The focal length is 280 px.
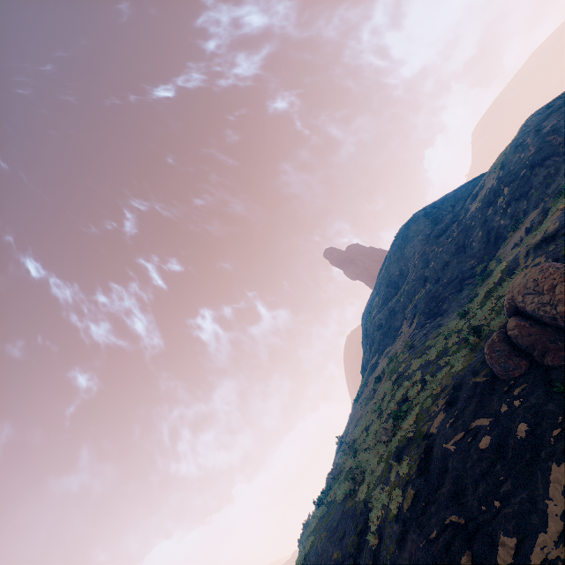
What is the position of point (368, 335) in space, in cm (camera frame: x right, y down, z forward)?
(1384, 859, 4544)

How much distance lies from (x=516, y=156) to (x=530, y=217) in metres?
9.54

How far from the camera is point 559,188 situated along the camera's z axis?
64.0 feet

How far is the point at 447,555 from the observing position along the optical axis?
756 cm

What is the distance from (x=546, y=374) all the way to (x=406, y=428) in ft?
19.8

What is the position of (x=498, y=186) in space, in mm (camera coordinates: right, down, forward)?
(20928, -9287, 27391)

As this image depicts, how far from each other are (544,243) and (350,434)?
19.8m

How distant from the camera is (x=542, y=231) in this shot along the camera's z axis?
15.2m

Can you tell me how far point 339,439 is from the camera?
91.0 feet

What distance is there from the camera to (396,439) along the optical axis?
1285cm

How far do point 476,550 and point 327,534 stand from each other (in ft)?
29.6

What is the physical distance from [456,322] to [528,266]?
5469 mm

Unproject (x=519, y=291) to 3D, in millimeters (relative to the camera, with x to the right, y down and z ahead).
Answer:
(8869, 347, 10570)

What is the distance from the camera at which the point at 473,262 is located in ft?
85.6

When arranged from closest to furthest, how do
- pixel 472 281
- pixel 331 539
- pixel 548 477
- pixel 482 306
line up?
pixel 548 477 < pixel 331 539 < pixel 482 306 < pixel 472 281

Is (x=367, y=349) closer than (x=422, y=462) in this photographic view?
No

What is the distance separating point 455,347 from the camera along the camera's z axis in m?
15.5

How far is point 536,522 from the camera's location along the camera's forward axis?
6.43 metres

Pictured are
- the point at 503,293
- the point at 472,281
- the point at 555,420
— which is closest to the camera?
the point at 555,420

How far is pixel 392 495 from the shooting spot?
420 inches

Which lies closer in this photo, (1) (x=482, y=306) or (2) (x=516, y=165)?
(1) (x=482, y=306)

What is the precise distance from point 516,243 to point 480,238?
6.54 meters

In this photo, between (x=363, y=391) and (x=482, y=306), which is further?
(x=363, y=391)
